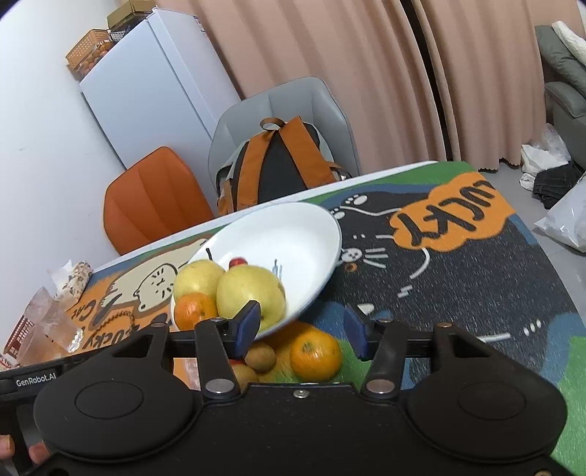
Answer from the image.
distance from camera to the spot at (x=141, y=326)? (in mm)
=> Maybe 336 millimetres.
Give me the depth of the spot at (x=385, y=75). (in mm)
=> Roughly 1149 millimetres from the viewpoint.
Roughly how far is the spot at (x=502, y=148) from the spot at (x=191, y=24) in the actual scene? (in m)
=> It's about 1.866 metres.
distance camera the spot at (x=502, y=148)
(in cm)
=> 128.4 centimetres or so.
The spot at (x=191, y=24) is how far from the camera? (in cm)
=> It's about 90.9 centimetres away.
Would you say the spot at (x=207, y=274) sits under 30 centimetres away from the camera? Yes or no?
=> Yes
